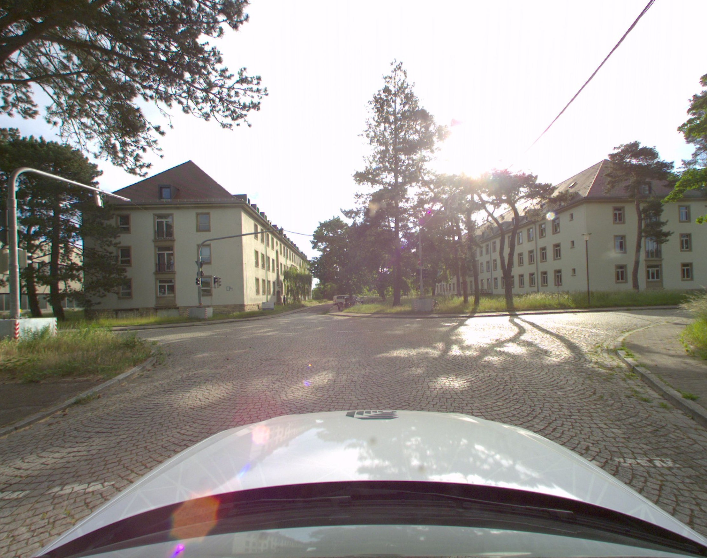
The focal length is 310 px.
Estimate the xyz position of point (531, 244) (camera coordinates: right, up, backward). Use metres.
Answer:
(27.62, 5.21, -46.90)

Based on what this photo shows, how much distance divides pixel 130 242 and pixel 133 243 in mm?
308

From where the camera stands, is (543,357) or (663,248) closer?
(543,357)

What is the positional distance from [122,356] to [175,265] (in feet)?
98.8

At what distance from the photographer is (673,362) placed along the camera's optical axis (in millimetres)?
5843

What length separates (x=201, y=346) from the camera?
10.8 metres

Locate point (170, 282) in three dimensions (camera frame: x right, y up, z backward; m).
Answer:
(-21.60, -0.47, -37.85)

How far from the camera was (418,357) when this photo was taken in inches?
286

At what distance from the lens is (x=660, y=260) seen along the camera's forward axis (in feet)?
117

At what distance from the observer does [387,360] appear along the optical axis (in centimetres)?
705

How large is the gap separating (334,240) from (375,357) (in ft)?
122

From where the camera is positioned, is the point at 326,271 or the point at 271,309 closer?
the point at 271,309

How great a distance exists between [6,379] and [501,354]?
10.5 metres

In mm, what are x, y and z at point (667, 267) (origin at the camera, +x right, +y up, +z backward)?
(37726, 1379, -35553)

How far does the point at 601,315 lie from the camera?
1676 centimetres

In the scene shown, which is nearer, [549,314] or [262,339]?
[262,339]

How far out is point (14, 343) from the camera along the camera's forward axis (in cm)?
912

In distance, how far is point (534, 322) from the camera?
14.3 metres

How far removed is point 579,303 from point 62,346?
2849 centimetres

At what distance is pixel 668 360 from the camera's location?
6016 mm

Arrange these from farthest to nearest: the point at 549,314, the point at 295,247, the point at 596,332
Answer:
the point at 295,247 > the point at 549,314 > the point at 596,332

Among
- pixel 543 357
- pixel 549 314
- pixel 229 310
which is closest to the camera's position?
pixel 543 357

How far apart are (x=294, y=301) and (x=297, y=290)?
2713mm
